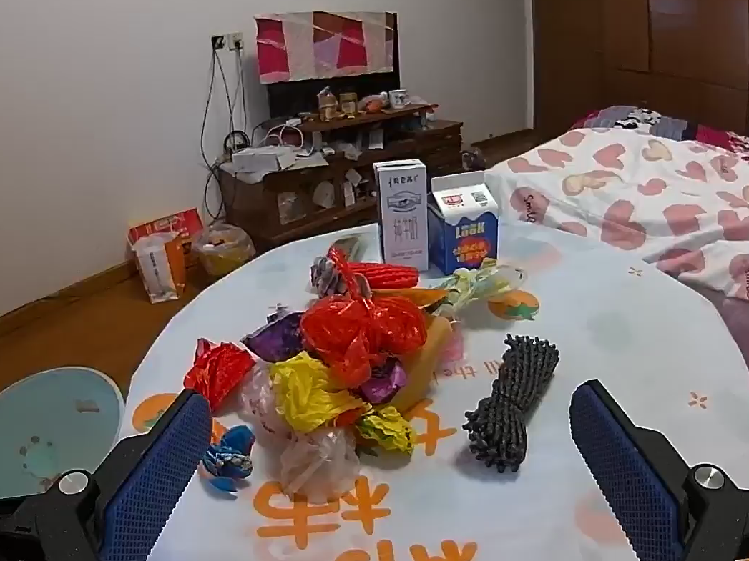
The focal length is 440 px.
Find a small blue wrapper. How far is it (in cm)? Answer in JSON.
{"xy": [229, 457], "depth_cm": 25.3}
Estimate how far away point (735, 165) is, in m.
0.997
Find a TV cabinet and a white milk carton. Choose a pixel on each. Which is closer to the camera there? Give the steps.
TV cabinet: pixel (335, 174), depth ≈ 215.3 cm
White milk carton: pixel (403, 214), depth ≈ 50.1 cm
Depths: 50.1 < 215.3
Closer to the camera: white milk carton
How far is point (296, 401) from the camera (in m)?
0.258
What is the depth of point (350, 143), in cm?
223.6
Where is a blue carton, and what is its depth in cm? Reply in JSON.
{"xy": [463, 232], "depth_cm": 50.5}
